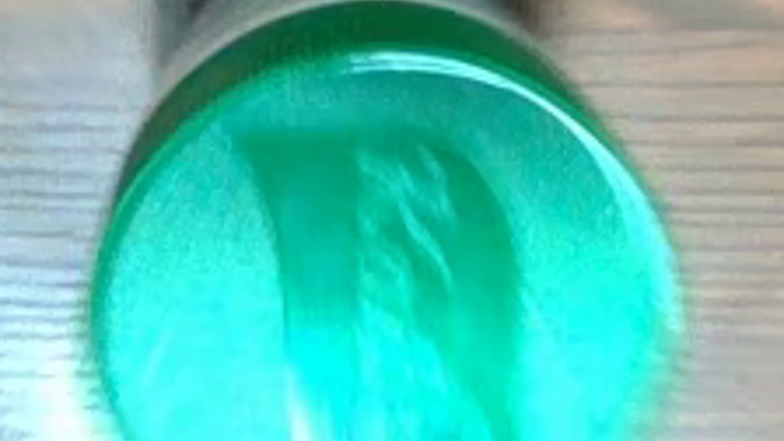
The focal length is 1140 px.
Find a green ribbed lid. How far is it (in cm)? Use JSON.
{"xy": [390, 295], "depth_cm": 12.3}
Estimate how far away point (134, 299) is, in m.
0.12
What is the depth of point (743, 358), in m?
0.23
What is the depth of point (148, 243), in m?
0.12
